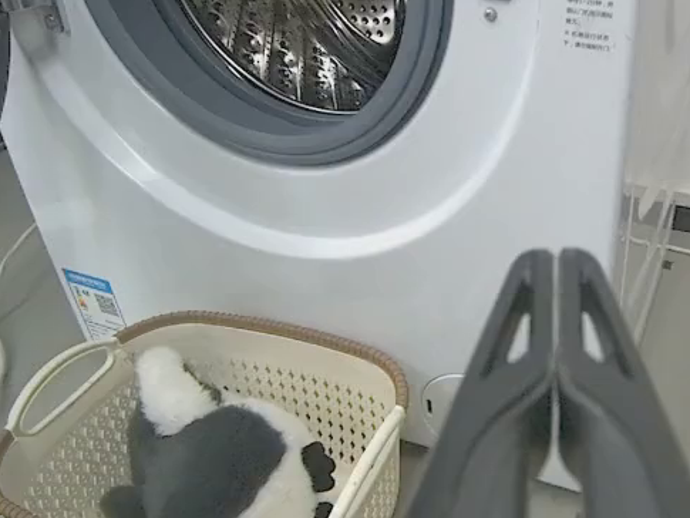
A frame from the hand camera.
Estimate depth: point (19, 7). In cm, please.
65
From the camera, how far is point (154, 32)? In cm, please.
66
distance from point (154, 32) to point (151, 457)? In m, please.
0.37
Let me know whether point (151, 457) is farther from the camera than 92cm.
No
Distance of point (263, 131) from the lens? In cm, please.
63
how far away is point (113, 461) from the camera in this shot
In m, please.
0.73
